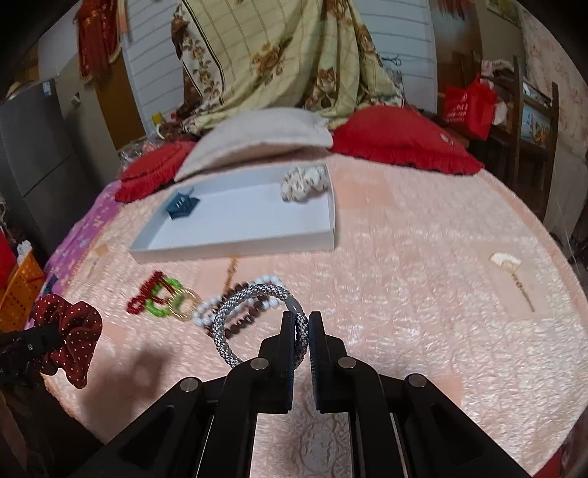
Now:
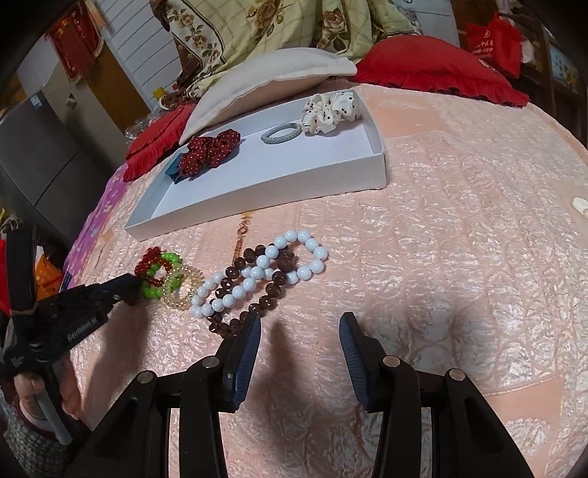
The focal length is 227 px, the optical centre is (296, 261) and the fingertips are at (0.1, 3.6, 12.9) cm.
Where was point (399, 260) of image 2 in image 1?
[334, 299]
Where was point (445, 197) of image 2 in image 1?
[374, 259]
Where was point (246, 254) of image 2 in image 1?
[235, 287]
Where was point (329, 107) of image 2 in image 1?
[302, 178]
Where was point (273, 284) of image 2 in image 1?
[253, 308]
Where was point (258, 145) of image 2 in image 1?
[244, 199]
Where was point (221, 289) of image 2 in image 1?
[216, 309]
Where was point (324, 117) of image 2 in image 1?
[297, 187]
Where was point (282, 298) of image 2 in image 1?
[258, 317]
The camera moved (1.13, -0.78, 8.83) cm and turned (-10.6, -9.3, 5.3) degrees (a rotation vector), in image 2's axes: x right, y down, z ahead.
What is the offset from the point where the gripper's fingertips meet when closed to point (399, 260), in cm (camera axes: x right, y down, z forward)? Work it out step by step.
In image 1: (334, 299)
Lens distortion: too large to triangulate
Depth ≈ 13.5 cm
Right of the camera ≈ 6.6 cm
Down from the camera ≈ -0.1 cm
From the fingertips = (right, down, depth) - fingertips = (6.6, -0.1, 13.5) - (0.1, 3.6, 12.9) = (6.5, -3.7, 0.6) cm
Would closing now pinch that exact spot? no
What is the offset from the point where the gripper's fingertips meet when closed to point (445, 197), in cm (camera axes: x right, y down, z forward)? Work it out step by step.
In image 1: (374, 259)
Lens distortion: too large to triangulate
Depth ≈ 14.6 cm
Right of the camera ≈ 11.8 cm
Down from the camera ≈ -5.0 cm
From the fingertips = (right, down, depth) - fingertips = (11.8, -5.0, 14.6) - (0.1, 3.6, 12.9) = (11.7, -8.6, 1.7) cm
Would closing now pinch that exact spot? no
